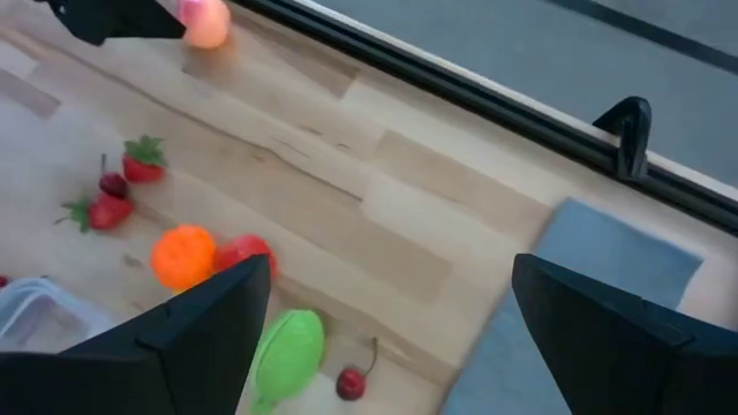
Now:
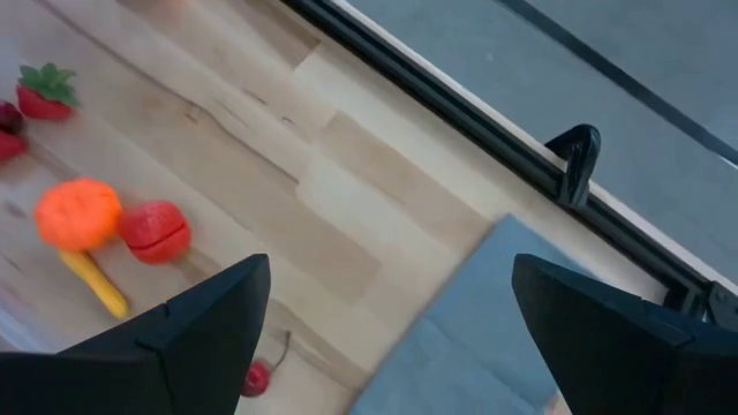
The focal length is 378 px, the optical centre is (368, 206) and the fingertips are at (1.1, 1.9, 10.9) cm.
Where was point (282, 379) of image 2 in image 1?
[378, 382]
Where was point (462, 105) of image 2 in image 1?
[503, 102]
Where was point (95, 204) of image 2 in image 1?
[194, 246]
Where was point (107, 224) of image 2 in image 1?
[207, 261]
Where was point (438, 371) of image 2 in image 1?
[524, 360]
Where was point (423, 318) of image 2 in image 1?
[500, 311]
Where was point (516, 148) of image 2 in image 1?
[563, 132]
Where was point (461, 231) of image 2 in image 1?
[524, 221]
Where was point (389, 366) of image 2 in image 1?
[474, 360]
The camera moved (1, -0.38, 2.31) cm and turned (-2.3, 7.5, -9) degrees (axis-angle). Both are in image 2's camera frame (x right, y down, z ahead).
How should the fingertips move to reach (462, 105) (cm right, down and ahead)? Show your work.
Same point in image 1: (503, 102)
Lens distortion: small
Without the rotation = (503, 102) rotated by (2.3, -7.5, 9) degrees = (466, 108)
Shift in x = 466 − 462 = 4 px, too small to triangulate
Estimated depth ≈ 33.6 cm
Right of the camera = (x − centre x) × depth ÷ focal length = (462 − 368) × 33.6 ÷ 378 = 8.4 cm
Down from the camera = (y − centre y) × depth ÷ focal length = (105 − 206) × 33.6 ÷ 378 = -9.0 cm
Offset = (right, down, depth) − fingertips = (8.4, -9.0, 33.6) − (1.1, 1.9, 10.9) = (7.3, -10.9, 22.7) cm
Between the fingers? no
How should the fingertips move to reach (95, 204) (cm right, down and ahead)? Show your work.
Same point in image 1: (194, 246)
Lens distortion: small, but the point shifts too little to triangulate reliably
Estimated depth ≈ 25.5 cm
Right of the camera ≈ -18.7 cm
Down from the camera ≈ -0.1 cm
Offset = (right, down, depth) − fingertips = (-18.7, -0.1, 25.5) − (1.1, 1.9, 10.9) = (-19.8, -2.0, 14.6) cm
Between the fingers? no
